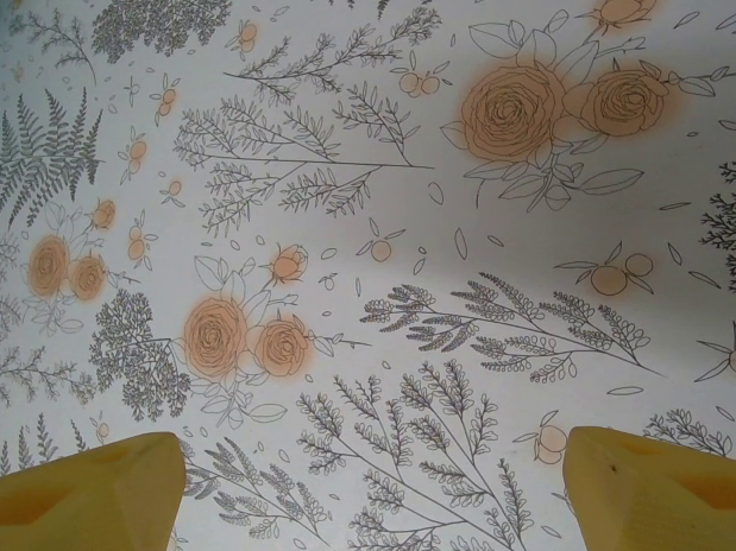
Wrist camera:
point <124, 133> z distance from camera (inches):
11.1
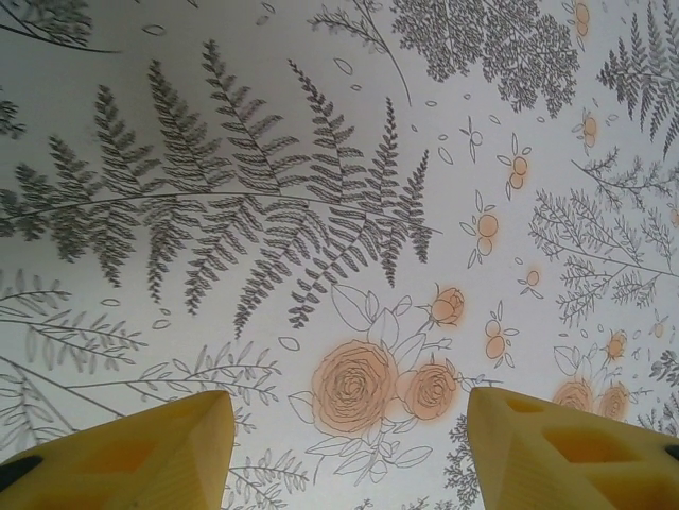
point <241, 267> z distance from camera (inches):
5.8
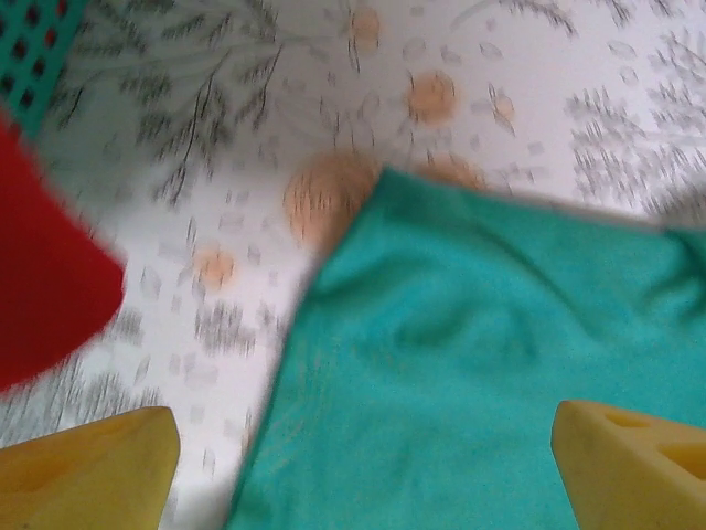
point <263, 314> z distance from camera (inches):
6.3
